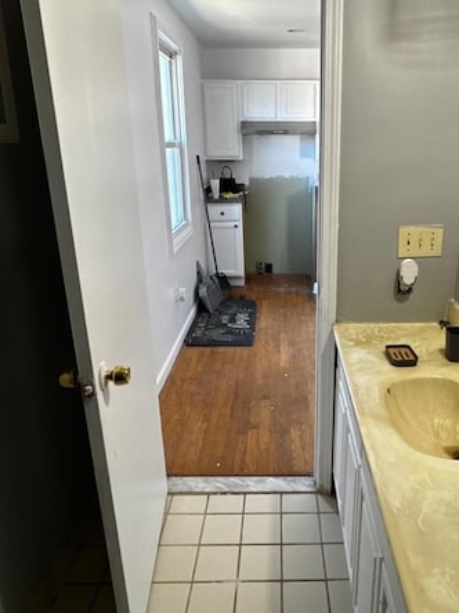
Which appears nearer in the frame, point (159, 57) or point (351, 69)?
point (351, 69)

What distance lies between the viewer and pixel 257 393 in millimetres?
2793

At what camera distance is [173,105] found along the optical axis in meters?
3.59

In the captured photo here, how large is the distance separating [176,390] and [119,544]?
1643 mm

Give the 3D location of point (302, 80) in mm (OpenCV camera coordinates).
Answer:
(802, -2404, 4411)

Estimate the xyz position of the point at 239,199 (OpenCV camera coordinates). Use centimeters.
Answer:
(16, -114, 458)

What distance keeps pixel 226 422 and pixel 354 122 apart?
175 cm

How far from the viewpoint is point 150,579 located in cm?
162

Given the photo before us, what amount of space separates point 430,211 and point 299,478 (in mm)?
1332

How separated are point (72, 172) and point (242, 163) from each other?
4151 millimetres

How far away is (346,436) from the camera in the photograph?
4.80 feet

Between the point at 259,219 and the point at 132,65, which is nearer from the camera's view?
the point at 132,65

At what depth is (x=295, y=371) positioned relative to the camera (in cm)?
303

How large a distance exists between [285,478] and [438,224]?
4.34 feet

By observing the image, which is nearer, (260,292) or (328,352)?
(328,352)

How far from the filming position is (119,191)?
1.38 metres

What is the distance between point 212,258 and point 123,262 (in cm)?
328

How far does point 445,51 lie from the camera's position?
131cm

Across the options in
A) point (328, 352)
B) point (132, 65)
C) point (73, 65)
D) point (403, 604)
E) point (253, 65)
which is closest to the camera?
point (403, 604)

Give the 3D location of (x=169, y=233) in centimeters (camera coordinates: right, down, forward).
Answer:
(-40, -55, 325)

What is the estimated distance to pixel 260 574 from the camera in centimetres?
163

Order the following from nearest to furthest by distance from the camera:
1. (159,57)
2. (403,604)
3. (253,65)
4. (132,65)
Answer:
(403,604) → (132,65) → (159,57) → (253,65)

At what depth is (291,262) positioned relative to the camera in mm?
5154
